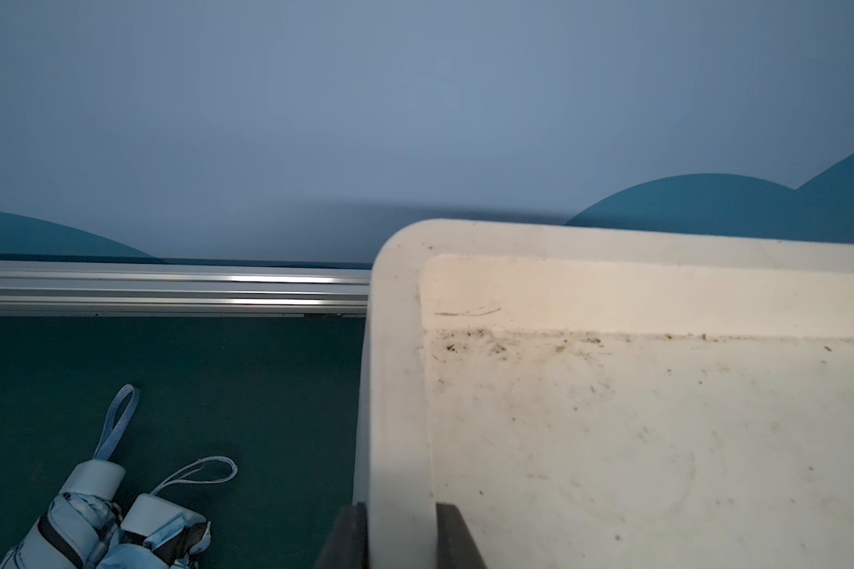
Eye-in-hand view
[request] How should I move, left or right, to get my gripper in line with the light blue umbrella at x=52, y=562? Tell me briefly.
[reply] From the hand's current position, the light blue umbrella at x=52, y=562 is to the left.
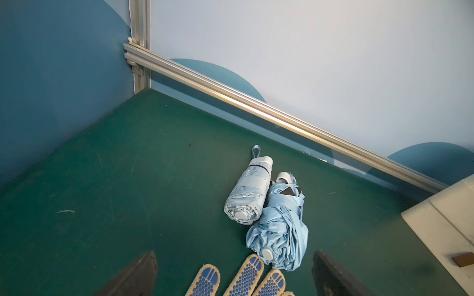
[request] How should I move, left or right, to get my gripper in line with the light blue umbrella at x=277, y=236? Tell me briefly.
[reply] From the hand's current position, the light blue umbrella at x=277, y=236 is to the right.
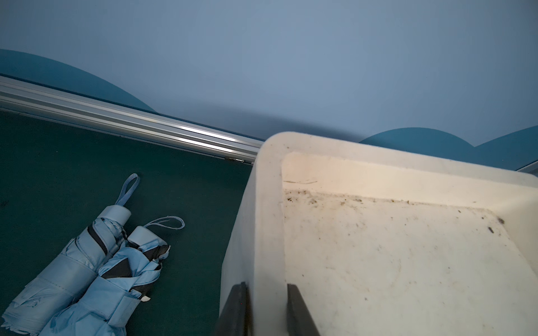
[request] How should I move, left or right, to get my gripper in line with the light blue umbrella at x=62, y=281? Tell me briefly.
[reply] From the hand's current position, the light blue umbrella at x=62, y=281 is to the left.
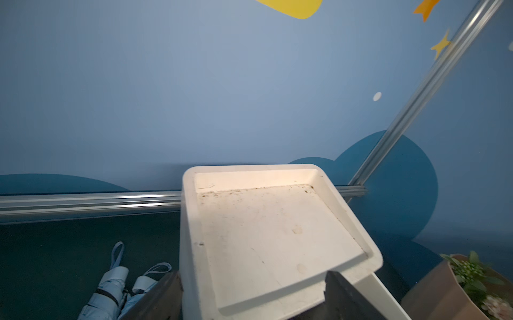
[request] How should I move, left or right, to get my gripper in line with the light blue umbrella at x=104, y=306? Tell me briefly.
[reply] From the hand's current position, the light blue umbrella at x=104, y=306 is to the left.
